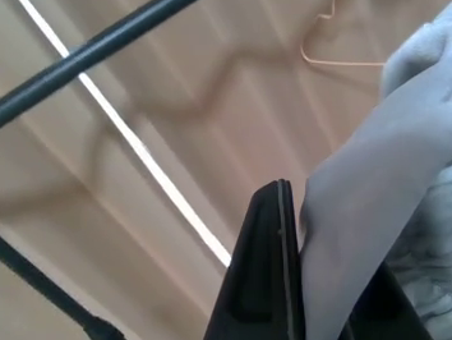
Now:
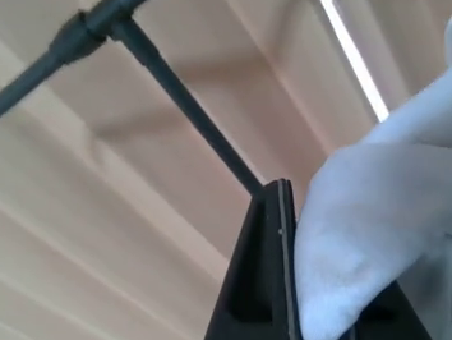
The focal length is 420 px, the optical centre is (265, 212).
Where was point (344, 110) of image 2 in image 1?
[163, 227]
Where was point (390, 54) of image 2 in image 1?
[193, 179]
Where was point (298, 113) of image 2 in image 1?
[122, 232]
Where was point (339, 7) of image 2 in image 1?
[142, 146]
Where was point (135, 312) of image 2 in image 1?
out of view
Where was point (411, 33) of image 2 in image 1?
[208, 162]
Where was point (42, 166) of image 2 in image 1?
out of view
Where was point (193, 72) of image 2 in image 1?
[8, 208]
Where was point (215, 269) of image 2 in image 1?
out of view
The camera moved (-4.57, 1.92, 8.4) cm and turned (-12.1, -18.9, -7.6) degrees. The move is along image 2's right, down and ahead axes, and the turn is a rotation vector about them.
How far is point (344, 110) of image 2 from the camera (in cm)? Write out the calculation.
In image 1: (163, 227)
Lens distortion: small
Corrected for the turn = (163, 227) rotated by (12.1, 18.9, 7.6) degrees = (308, 133)
Shift in x = 308 - 344 = -36 px
Pixels from centre = 308 - 265 = 43 px
Depth = (focal length * move right - pixels from centre * move ahead) / shift = (420 * (-4.57) - 43 * 8.4) / (-36) = (-1919.4 - 361.2) / (-36) = -2280.6 / (-36) = 63.3 cm
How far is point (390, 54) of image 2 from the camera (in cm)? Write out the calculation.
In image 1: (193, 179)
Lens distortion: small
Corrected for the turn = (193, 179) rotated by (12.1, 18.9, 7.6) degrees = (344, 86)
Shift in x = 344 - 390 = -46 px
Pixels from centre = 344 - 265 = 79 px
Depth = (focal length * move right - pixels from centre * move ahead) / shift = (420 * (-4.57) - 79 * 8.4) / (-46) = (-1919.4 - 663.6) / (-46) = -2583 / (-46) = 56.2 cm
